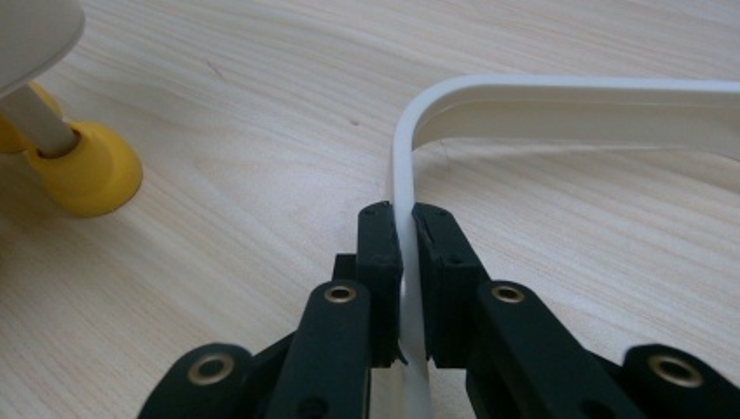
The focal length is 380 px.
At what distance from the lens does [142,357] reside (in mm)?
126

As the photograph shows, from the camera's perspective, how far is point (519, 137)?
17.5 centimetres

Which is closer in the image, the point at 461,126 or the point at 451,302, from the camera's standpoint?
the point at 451,302

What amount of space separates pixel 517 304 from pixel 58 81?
25.7cm

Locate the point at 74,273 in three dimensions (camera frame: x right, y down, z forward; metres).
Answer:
(-0.113, 0.025, 0.144)

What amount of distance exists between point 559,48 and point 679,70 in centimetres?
6.1

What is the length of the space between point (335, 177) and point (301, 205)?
0.066ft

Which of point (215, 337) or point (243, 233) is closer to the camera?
point (215, 337)

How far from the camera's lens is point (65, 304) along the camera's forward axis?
137 mm

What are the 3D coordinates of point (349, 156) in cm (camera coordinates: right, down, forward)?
(-0.9, -2.4, 17.3)

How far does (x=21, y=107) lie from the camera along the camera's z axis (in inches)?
4.88

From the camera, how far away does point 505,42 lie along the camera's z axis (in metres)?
0.22

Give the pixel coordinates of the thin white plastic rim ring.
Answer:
(557,96)

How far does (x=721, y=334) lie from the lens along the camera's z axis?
12.6 cm

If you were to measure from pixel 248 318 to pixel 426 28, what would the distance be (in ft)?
0.62

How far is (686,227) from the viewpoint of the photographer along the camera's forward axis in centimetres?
14.9

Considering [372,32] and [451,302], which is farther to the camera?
[372,32]

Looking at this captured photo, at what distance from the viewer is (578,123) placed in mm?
167
